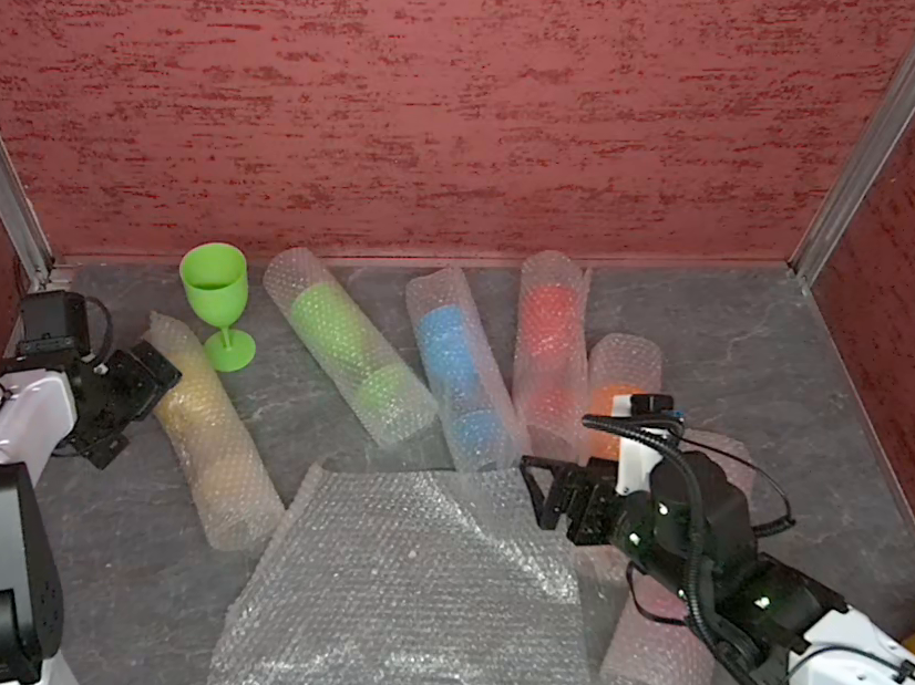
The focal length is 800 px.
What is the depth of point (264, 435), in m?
1.042
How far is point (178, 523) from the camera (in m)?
0.958
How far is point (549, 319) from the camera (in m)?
1.057
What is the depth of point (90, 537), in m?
0.950
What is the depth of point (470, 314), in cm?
107.0
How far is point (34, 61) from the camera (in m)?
1.004
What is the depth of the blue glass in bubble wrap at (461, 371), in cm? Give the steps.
Edge pixels: (423, 385), (499, 357)
Physical span ~ 10.4 cm
Span in pixels = sqrt((499 - 423)**2 + (385 - 357)**2) = 81 px
Depth = focal length * physical span / span in pixels = 800 * 10.4 / 81 = 102.7 cm
